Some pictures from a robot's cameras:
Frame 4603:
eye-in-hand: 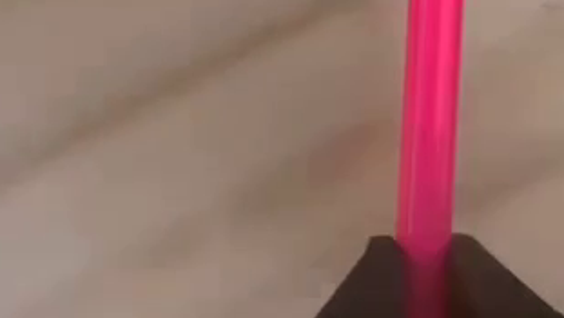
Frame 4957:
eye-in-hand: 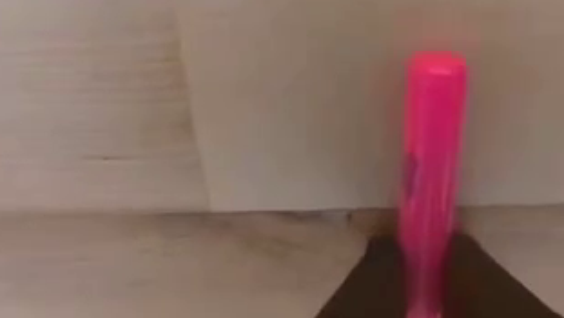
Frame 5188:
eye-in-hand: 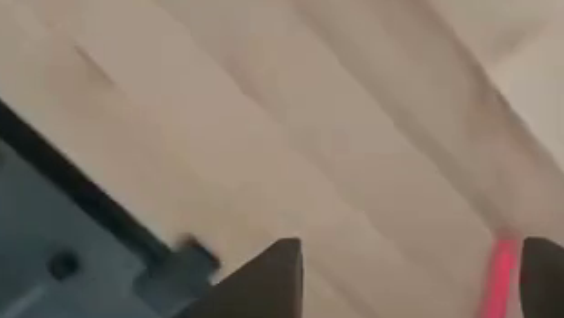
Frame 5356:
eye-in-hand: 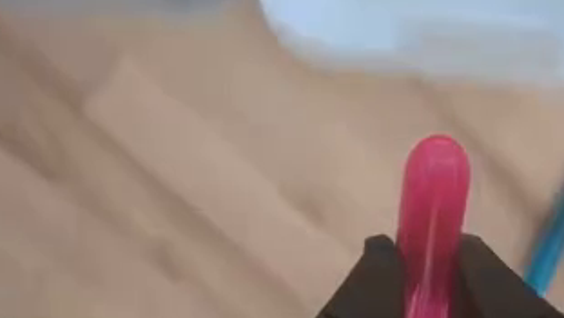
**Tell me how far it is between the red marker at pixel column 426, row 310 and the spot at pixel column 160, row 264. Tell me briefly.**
Just about 0.269 m.

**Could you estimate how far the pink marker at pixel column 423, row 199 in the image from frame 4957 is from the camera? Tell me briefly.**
About 0.096 m.

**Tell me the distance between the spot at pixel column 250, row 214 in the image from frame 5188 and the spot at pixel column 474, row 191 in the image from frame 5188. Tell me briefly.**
0.117 m or so.

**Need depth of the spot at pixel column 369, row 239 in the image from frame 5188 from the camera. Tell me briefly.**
It's about 0.306 m away.

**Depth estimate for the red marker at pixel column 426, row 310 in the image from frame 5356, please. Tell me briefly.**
Maybe 0.095 m.

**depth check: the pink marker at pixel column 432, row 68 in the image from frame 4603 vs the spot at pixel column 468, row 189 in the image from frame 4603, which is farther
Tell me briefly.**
That's the spot at pixel column 468, row 189 in the image from frame 4603.

